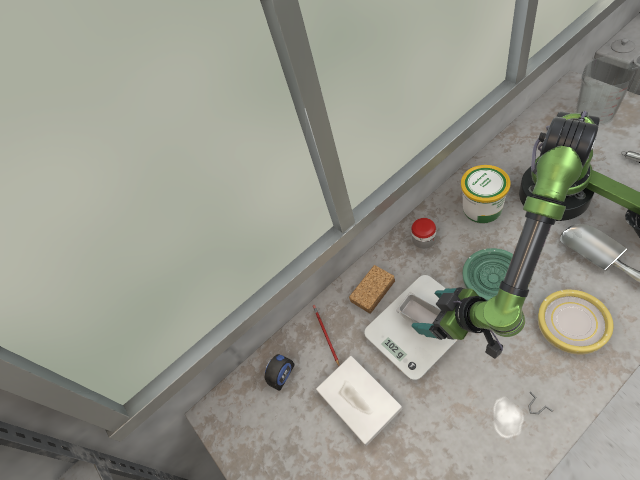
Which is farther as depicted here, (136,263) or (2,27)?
(136,263)

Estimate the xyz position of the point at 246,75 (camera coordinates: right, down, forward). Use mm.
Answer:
(-108, -242, 678)

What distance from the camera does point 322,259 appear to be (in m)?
1.029

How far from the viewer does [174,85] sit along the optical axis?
0.614m

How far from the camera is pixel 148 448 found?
1075 millimetres

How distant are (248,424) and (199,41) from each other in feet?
2.641

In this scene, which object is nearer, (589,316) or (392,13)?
(392,13)

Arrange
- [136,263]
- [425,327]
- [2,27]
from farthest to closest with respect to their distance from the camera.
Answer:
[425,327], [136,263], [2,27]

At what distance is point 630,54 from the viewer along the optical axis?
1.456m

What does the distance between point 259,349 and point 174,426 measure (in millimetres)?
265

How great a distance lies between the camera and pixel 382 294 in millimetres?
1130

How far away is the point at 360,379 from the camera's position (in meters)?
1.021

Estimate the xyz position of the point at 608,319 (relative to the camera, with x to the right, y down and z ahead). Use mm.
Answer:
(609, 168, 974)

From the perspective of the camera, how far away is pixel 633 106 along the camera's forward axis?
131.2 cm

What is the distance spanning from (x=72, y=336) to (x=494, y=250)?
914 mm

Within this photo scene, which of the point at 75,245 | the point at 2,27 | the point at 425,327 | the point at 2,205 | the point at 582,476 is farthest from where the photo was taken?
the point at 582,476

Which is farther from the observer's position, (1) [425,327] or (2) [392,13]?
(1) [425,327]

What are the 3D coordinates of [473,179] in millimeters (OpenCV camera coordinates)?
(384, -151, 1153)

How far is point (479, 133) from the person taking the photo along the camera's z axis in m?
1.290

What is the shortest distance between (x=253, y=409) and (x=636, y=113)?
130.2 centimetres

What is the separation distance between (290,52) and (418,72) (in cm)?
37.5

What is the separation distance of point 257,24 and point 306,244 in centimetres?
49.2

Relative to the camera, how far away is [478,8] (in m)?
0.955
